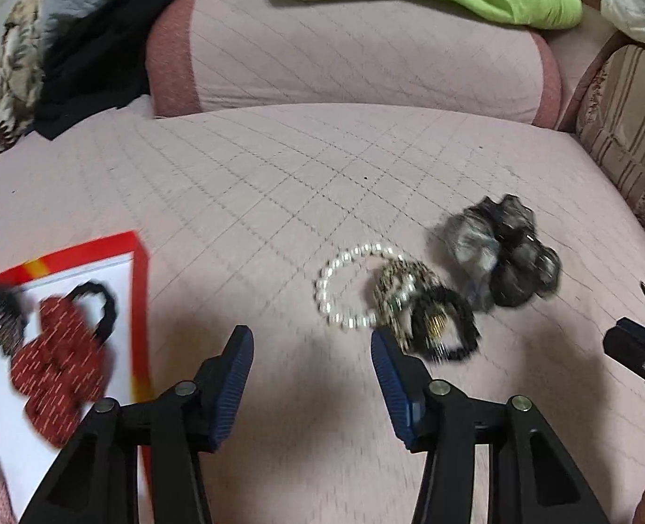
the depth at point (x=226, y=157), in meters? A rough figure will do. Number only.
0.28
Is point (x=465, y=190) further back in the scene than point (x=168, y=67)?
no
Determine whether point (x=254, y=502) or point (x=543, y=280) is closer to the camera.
point (x=254, y=502)
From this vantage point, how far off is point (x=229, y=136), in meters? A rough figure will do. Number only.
0.31
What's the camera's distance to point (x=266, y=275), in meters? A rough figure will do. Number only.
0.20
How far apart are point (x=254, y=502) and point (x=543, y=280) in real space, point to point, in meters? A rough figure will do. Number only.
0.24
